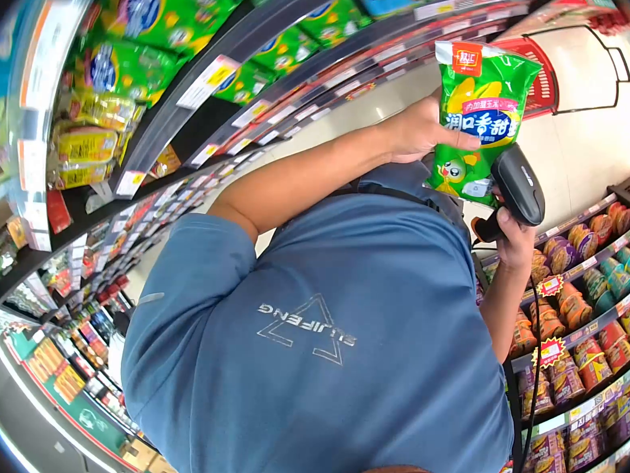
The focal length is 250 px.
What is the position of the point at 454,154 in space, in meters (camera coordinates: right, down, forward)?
(0.176, -0.103, 0.263)

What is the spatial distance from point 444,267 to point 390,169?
0.571 ft

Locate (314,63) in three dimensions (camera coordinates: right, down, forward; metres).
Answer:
(-0.005, -0.355, 0.420)

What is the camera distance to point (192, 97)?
0.903 ft

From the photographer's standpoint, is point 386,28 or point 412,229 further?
point 386,28

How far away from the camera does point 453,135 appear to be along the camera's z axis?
22.7 cm

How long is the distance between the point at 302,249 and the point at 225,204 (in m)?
0.131

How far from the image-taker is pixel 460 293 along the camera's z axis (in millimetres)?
241

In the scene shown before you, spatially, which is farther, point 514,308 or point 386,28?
point 386,28

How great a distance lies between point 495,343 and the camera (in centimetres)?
29.8

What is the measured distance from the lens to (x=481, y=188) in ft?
0.900

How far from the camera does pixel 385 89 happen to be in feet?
3.238

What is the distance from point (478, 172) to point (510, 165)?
5.6 cm

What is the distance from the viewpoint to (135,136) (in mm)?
327

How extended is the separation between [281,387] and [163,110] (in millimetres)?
365

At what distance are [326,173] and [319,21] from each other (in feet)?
0.969

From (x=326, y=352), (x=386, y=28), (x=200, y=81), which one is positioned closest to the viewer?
(x=326, y=352)

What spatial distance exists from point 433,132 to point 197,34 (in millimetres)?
307

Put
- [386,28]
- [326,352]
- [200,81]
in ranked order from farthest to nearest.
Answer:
[386,28]
[200,81]
[326,352]

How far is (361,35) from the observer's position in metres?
0.361

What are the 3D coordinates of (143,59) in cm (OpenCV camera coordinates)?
(-22.7, -22.6, 19.8)

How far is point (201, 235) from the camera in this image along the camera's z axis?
0.204 metres
